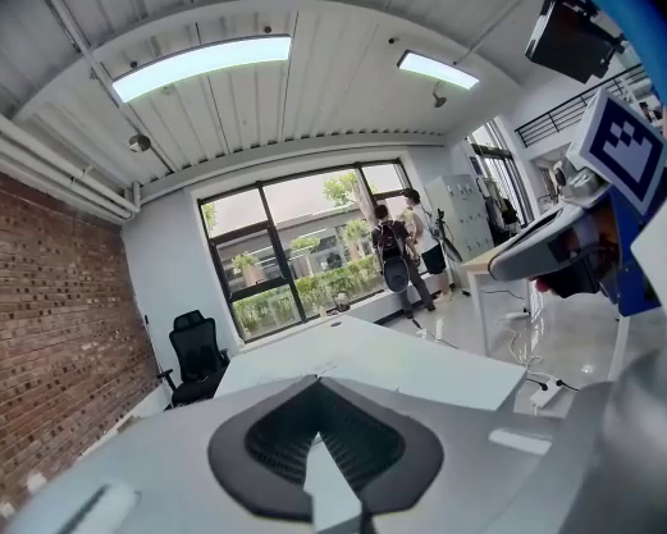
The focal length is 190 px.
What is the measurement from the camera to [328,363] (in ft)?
1.649

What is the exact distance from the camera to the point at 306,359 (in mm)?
566

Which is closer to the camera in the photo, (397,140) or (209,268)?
(209,268)

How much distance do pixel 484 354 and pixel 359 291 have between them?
77.89 inches

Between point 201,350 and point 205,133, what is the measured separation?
2388mm

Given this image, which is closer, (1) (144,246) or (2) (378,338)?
(2) (378,338)

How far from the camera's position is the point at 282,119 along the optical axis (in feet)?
6.636

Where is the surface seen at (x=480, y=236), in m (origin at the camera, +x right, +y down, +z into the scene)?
(2.564, -0.566, 2.971)

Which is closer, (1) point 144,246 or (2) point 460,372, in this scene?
(2) point 460,372

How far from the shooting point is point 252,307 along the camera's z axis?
2.501m

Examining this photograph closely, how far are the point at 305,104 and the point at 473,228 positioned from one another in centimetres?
310.2

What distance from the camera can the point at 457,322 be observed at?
204.3cm

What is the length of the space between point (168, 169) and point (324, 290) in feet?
9.039

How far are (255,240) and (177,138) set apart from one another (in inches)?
63.59

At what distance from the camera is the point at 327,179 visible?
10.049 feet

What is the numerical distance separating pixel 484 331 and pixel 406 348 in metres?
1.205

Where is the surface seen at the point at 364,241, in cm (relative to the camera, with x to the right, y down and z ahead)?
(50.1, -42.0, 314.1)

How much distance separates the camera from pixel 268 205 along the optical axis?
2.691 m

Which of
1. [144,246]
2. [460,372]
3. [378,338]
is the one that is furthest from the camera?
[144,246]

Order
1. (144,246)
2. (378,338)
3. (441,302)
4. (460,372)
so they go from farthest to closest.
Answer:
(441,302) → (144,246) → (378,338) → (460,372)

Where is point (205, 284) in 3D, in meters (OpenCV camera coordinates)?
(-1.598, 0.206, 2.104)

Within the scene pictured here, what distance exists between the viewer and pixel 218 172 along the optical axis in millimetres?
2178

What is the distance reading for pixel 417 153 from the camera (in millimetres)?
3335
